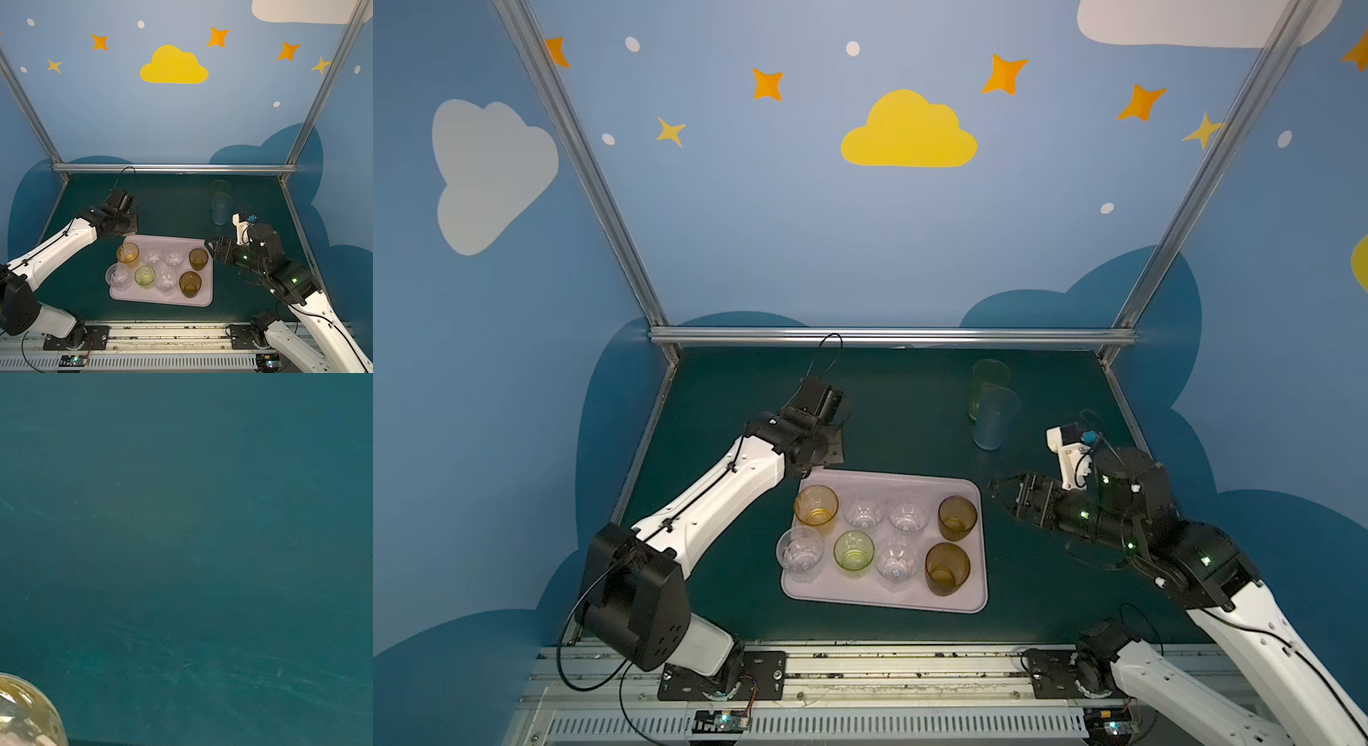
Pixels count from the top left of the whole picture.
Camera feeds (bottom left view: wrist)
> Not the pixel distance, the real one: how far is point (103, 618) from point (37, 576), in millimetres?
about 41 mm
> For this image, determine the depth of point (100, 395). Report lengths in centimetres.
about 28.5 cm
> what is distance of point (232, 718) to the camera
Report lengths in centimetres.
about 25.1 cm
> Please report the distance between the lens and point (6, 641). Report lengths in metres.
about 0.224 m
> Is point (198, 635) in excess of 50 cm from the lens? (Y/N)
N
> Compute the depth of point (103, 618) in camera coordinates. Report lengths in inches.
about 9.6 in
